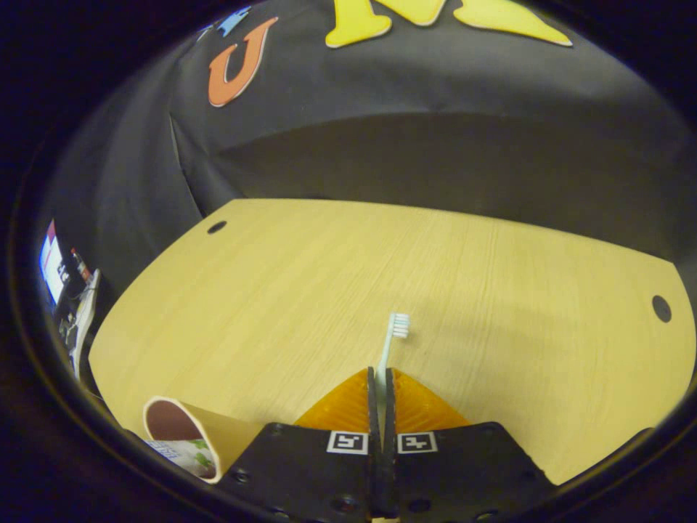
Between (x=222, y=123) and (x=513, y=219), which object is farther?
(x=222, y=123)

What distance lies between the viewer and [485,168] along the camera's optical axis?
0.25 meters

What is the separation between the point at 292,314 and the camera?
0.24m

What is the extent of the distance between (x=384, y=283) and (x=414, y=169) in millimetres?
205

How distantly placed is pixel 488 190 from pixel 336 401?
332mm

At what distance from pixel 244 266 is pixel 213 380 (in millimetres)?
213

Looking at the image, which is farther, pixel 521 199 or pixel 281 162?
pixel 281 162

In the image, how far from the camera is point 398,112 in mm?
256

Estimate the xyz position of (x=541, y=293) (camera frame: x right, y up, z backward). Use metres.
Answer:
(0.200, -0.037, -0.180)

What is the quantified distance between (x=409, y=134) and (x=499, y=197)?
6.49 inches

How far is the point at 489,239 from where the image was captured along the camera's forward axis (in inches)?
10.59

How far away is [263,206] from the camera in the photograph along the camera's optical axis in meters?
0.55

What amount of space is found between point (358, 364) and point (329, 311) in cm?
7.4

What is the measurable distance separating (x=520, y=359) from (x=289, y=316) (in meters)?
0.23

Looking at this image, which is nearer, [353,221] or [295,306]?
[295,306]

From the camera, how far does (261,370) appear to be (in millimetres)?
194

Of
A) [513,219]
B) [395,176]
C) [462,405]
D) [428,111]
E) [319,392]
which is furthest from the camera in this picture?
[395,176]

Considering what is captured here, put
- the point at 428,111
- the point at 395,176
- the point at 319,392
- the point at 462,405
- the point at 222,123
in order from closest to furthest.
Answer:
the point at 462,405 < the point at 319,392 < the point at 428,111 < the point at 395,176 < the point at 222,123

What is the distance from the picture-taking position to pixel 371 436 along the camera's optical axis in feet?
0.21

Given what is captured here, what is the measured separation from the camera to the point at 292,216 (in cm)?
45.5

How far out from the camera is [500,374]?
0.14 metres

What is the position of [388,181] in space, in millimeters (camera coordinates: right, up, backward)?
(62, 149, -358)

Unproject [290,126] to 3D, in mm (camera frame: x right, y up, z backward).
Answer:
(-119, 281, -355)
